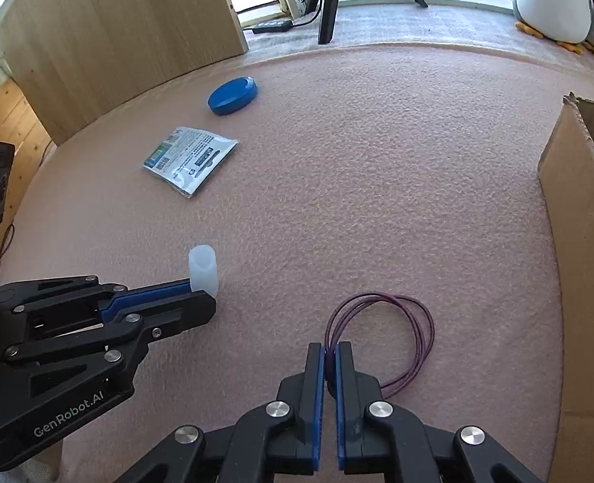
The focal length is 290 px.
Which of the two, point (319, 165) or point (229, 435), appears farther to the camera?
point (319, 165)

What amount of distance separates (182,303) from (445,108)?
0.720 ft

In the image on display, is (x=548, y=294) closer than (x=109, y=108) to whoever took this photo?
Yes

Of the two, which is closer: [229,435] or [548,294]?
[229,435]

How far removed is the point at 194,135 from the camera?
24.8cm

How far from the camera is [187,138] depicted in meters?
0.252

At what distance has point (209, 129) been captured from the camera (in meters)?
0.260

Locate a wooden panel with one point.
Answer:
(128, 25)

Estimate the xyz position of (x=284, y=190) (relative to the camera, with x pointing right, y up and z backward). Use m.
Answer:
(-0.008, 0.033, -0.191)

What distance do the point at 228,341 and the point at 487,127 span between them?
22.4 centimetres

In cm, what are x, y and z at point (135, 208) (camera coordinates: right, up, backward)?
(-15.0, 3.4, -24.3)

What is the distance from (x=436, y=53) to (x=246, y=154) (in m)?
0.214

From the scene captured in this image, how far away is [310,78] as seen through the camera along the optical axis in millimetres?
252

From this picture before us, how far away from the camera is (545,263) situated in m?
0.118

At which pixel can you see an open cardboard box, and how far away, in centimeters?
(575, 250), 9.4 centimeters

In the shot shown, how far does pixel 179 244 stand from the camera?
0.659 feet

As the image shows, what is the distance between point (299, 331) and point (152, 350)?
0.104m

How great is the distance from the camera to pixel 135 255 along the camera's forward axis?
0.214 m

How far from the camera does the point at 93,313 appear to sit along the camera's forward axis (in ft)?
0.425
